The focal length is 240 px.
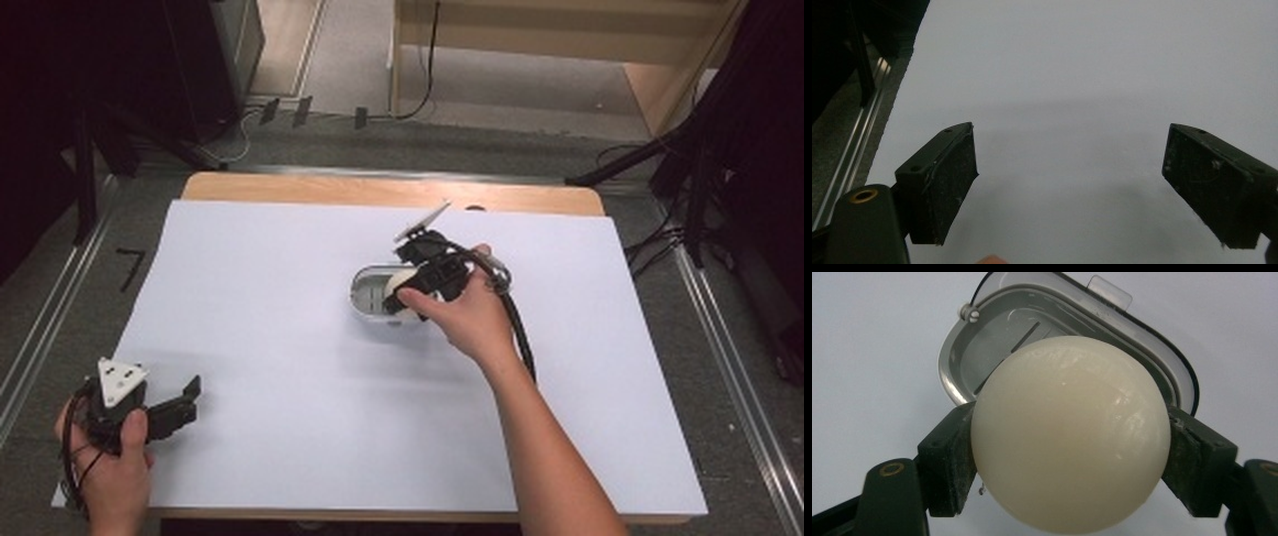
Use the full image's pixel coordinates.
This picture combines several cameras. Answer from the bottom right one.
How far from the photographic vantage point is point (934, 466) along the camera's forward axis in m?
0.066

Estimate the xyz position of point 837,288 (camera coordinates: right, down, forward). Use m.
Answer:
(-0.184, -0.102, 0.210)

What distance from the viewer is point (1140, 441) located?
2.80 inches

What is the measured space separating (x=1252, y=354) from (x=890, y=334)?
26.2 centimetres

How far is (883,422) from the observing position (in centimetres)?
18.7

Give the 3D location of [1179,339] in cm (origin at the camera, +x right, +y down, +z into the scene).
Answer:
(8.9, -4.2, 15.6)

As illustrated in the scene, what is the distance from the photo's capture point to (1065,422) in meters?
0.071

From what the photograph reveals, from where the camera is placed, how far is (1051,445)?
7.2 cm

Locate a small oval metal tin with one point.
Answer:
[977,343]

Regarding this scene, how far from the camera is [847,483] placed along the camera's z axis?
186 millimetres

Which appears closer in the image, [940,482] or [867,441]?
[940,482]

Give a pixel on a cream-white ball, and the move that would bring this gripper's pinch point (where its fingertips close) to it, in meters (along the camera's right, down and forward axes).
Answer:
[1070, 434], offset (-0.001, 0.002, -0.041)

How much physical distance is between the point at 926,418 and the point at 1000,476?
127 mm

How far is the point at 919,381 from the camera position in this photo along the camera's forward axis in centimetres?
18.5

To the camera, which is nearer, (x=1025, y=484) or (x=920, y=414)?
(x=1025, y=484)

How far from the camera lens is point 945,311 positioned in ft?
0.619

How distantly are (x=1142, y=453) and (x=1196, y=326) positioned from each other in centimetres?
12.8
